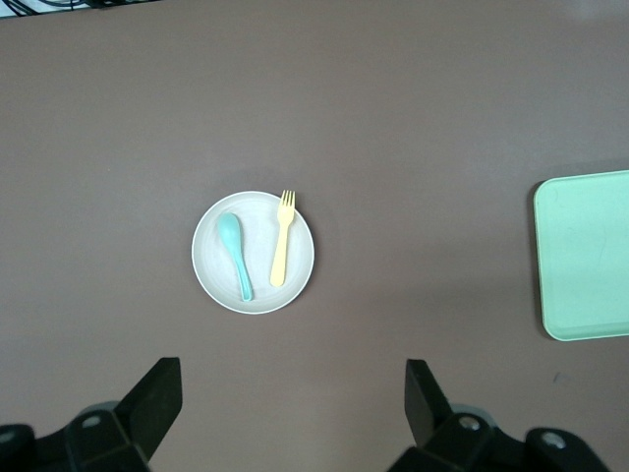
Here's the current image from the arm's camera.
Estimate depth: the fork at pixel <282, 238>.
Approximately 613 mm
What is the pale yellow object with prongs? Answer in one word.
Fork
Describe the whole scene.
A round white plate holding a blue spoon and a yellow fork sits on a plain brownish-grey surface. A mint green tray is partly in view at the right edge. Two black gripper parts reach in from the bottom, and some dark cables show in the top left corner.
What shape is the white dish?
Round, like a circle
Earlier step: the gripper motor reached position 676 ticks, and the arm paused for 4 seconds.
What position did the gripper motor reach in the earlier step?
The gripper motor reached 676 ticks.
